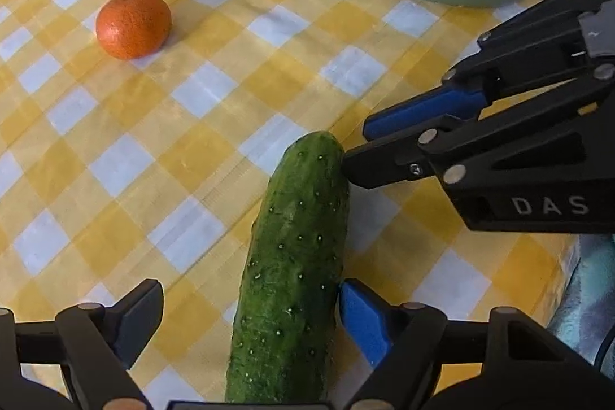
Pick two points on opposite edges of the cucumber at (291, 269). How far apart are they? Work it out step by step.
Actual size ≈ 3.5 cm
Endpoints: (245, 262), (343, 277)
Apparent size = √((343 - 245)² + (277 - 262)²) = 99 px
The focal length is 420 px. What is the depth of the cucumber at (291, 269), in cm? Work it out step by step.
Distance from the camera = focal length · actual size / apparent size = 420 · 3.5 / 99 = 14.8 cm
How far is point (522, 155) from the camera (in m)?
0.091
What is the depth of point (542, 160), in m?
0.087
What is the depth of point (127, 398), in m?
0.063
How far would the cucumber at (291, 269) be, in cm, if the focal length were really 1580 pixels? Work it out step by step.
Distance from the camera = focal length · actual size / apparent size = 1580 · 3.5 / 99 = 55.9 cm
